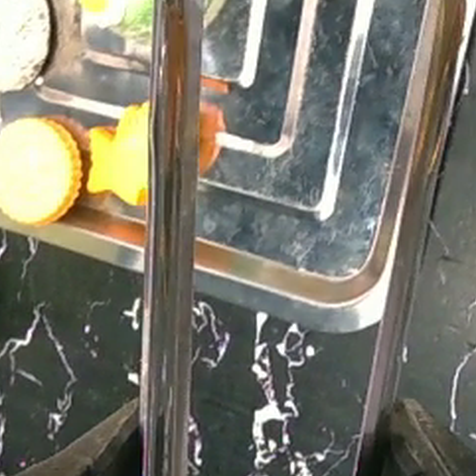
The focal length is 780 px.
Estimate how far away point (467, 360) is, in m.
0.319
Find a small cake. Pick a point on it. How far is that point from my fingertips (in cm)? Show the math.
Where the fingertips would meet: pixel (269, 411), depth ≈ 14.9 cm
Small cake: pixel (36, 157), depth ≈ 35.0 cm
Ahead = object depth - fingertip depth = 35.0 - 14.9 = 20.1 cm
Right of the fingertips ≈ -11.6 cm
Down from the fingertips ≈ -9.2 cm
Straight-line distance = √(ahead² + right² + down²) = √(20.1² + (-11.6)² + (-9.2)²) = 25.0 cm
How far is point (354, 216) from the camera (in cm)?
31.9
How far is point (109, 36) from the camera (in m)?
0.336
